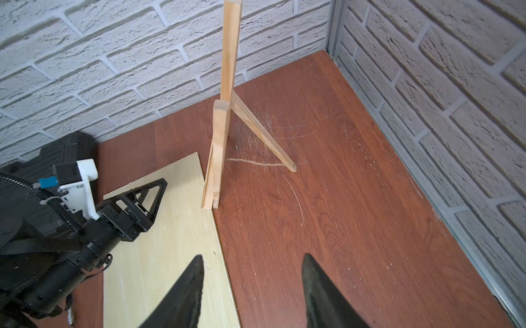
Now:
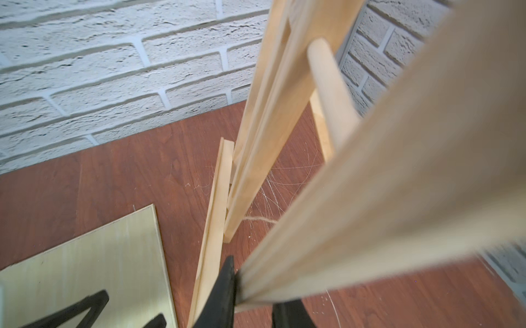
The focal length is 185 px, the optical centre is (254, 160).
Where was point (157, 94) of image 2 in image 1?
[195, 80]
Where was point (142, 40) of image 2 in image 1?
[183, 46]
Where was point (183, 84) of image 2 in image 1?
[211, 71]
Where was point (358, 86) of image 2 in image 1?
[352, 56]
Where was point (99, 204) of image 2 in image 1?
[167, 152]
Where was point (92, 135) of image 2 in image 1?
[158, 111]
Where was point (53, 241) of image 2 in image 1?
[148, 171]
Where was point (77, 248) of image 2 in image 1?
[160, 175]
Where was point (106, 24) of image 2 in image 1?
[163, 40]
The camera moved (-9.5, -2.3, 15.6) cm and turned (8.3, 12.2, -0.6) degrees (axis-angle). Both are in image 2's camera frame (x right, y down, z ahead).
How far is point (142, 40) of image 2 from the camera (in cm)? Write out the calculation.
Same point in image 1: (183, 46)
Lens distortion: small, but non-square pixels can throw off triangulation
Depth ≈ 30.6 cm
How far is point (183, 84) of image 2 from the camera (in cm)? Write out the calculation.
Same point in image 1: (211, 71)
Lens distortion: small
With the camera's turn undone = (211, 71) rotated by (-8.3, -12.2, 0.6) degrees = (171, 96)
Parallax in x = 171 − 183 = -12 px
Pixels from centre = 171 − 254 = -83 px
Depth = (focal length × move right − pixels from centre × move ahead) / parallax = (185 × (-9.5) − (-83) × 15.6) / (-12) = (-1757.5 − (-1294.8)) / (-12) = -462.7 / (-12) = 38.6 cm
